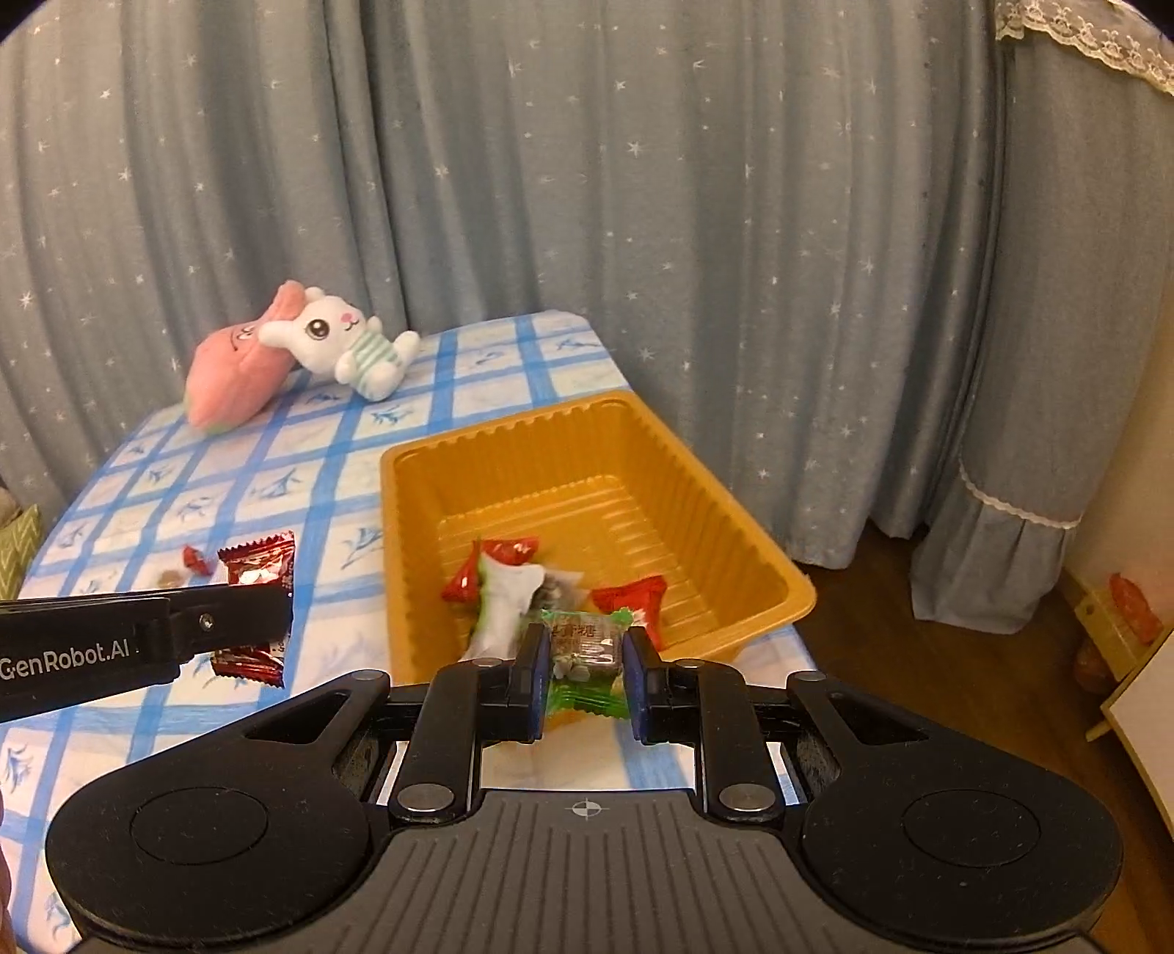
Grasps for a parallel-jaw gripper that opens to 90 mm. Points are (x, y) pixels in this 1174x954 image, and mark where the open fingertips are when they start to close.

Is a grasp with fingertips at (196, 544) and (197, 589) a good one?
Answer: Yes

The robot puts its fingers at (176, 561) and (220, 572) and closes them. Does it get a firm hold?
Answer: Yes

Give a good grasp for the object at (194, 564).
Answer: [[186, 581], [208, 552]]

